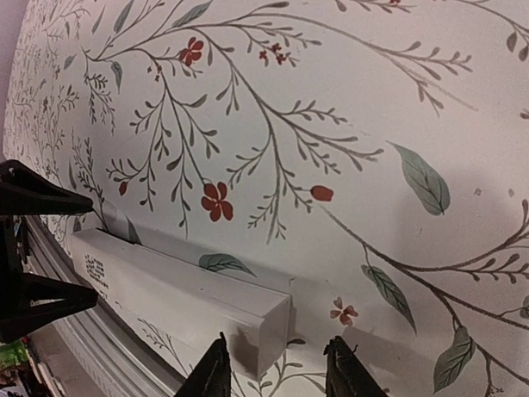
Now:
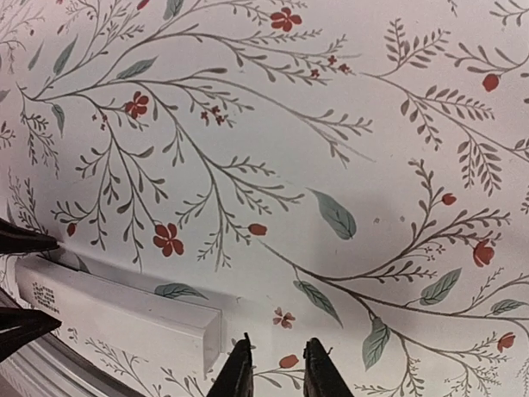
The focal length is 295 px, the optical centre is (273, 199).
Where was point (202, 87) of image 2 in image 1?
[261, 24]
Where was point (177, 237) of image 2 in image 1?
[226, 198]
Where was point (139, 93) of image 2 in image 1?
[194, 39]
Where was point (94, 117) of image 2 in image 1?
[149, 69]
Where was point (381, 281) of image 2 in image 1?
[475, 277]
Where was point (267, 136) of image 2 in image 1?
[337, 75]
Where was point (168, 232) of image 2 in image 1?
[217, 192]
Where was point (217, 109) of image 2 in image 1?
[278, 47]
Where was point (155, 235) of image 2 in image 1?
[203, 196]
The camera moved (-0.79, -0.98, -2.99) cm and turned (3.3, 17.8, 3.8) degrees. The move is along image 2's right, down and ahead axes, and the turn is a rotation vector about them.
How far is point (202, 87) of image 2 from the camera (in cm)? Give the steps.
Same point in image 1: (261, 24)
Lens distortion: too large to triangulate
Depth by eye ≈ 13.2 cm
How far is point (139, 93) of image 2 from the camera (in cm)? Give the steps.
Same point in image 1: (194, 39)
Lens distortion: too large to triangulate
Depth by eye ≈ 14.0 cm
